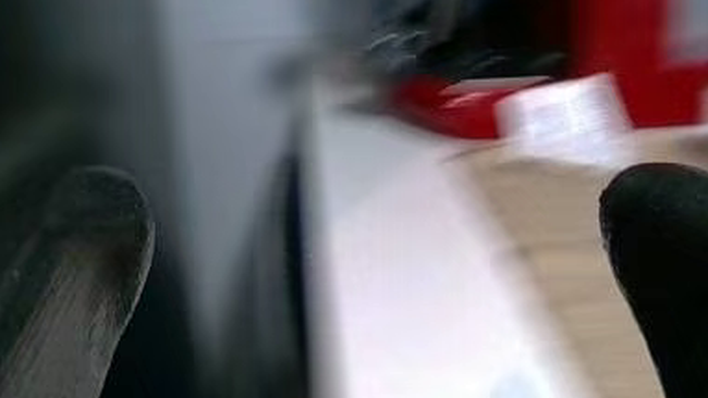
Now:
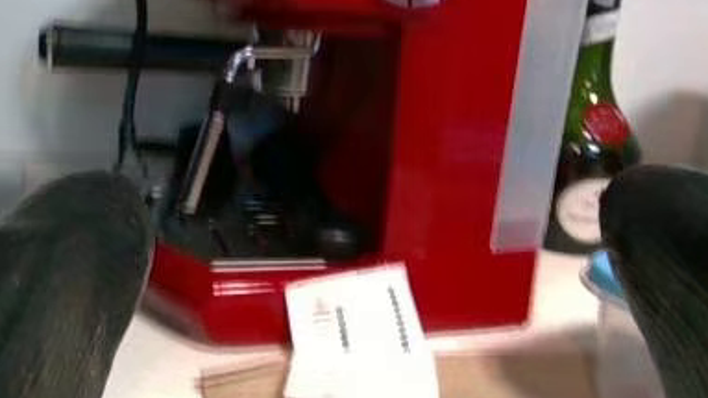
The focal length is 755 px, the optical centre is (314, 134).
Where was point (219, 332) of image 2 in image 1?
[460, 130]
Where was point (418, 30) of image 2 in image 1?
out of view
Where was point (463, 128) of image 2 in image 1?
out of view
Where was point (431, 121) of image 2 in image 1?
out of view
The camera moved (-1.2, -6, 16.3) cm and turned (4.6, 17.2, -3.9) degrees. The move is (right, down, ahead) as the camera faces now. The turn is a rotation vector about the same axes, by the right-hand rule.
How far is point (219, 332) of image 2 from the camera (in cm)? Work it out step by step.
Match in image 1: (460, 130)
Lens distortion: small
Corrected for the turn = (460, 130) rotated by (-4.6, -17.2, 3.9) degrees = (229, 193)
Shift in y = 193 - 332 = -139 px
Pixels from centre = 193 - 134 = 59 px
Depth = (focal length * move down - pixels from centre * move ahead) / shift = (755 * (-6) - 59 * 16.3) / (-139) = (-4530 - 961.7) / (-139) = -5491.7 / (-139) = 39.5 cm
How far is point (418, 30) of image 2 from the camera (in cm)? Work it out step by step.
Match in image 1: out of view, so can't triangulate
Estimated depth: about 39.7 cm
